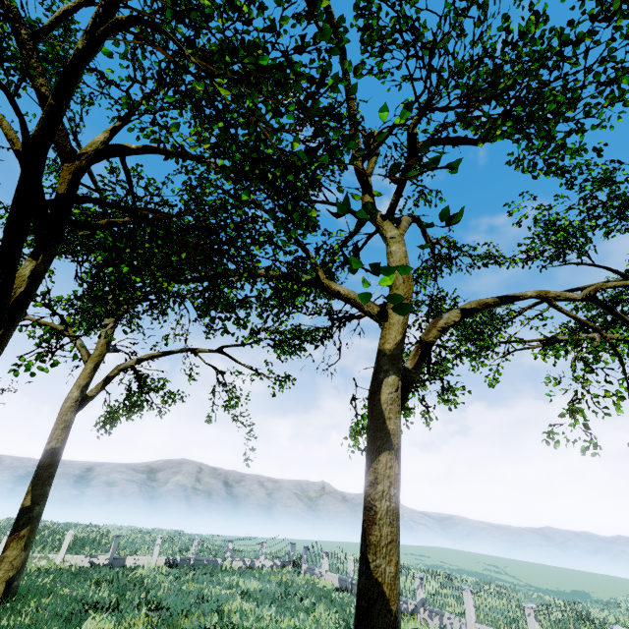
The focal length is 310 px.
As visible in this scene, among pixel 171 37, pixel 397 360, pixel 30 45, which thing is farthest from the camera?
pixel 30 45

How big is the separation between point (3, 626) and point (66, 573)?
813 centimetres

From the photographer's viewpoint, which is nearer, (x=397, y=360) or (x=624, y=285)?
(x=397, y=360)

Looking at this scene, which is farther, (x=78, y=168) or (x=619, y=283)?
(x=619, y=283)

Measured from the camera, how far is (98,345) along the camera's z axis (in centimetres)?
2044

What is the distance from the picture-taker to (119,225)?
35.5ft

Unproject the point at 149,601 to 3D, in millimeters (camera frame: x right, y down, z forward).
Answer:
(-8305, 14504, 15867)

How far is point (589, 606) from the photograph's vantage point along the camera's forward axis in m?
25.5

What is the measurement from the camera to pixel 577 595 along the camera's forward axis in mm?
33781

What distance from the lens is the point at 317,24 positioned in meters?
11.0

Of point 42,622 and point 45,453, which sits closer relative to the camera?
point 42,622

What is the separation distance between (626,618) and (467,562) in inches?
1408

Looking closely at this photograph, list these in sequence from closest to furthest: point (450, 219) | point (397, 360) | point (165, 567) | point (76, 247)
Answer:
point (450, 219) < point (397, 360) < point (76, 247) < point (165, 567)

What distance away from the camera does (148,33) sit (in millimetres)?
9125

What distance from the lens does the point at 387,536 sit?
228 inches

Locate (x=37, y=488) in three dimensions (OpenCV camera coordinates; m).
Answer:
(-14.42, 9.09, 16.39)

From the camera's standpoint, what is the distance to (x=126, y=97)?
28.2ft

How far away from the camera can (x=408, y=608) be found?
1905cm

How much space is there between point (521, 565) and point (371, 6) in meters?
82.0

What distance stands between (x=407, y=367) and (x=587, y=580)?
66795 mm

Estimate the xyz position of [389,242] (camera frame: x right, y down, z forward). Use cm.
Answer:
(231, -222, 965)

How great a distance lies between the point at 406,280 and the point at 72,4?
1119cm

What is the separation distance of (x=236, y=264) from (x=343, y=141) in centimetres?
501
